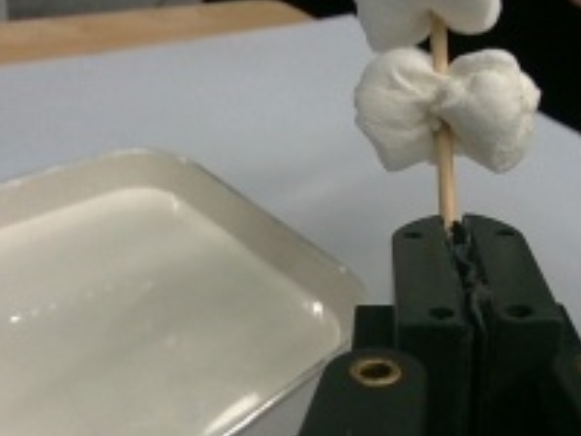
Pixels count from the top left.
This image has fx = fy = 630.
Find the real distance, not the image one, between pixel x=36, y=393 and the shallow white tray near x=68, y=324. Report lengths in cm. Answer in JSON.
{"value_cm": 3}
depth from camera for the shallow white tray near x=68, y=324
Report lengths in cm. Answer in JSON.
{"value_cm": 25}
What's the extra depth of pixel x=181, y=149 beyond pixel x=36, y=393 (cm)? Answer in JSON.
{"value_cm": 14}
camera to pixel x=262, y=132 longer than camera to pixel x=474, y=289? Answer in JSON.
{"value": true}
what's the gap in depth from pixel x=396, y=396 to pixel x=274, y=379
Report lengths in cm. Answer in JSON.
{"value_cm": 17}
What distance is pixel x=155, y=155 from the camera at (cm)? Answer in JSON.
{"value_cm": 32}
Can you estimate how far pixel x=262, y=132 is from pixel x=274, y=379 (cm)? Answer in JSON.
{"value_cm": 19}
